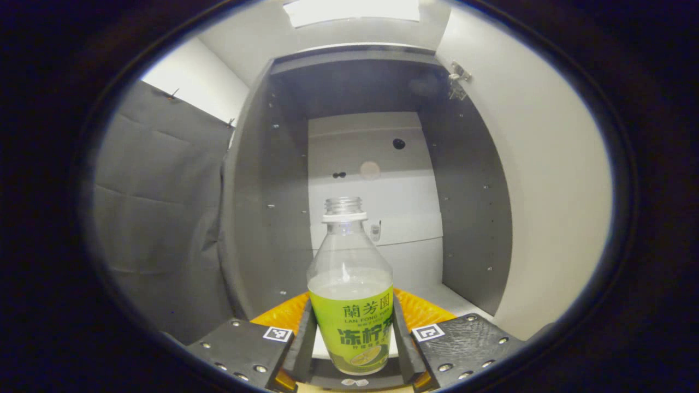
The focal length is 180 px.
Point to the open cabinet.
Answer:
[469,218]

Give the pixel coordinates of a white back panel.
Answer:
(377, 180)

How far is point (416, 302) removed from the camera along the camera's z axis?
0.098 meters

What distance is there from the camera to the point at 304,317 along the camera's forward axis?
0.291 ft

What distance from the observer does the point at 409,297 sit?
4.23 inches

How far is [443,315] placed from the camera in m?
0.071

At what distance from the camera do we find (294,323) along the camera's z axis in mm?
78

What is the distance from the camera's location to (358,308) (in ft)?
0.259

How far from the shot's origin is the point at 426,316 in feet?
0.250
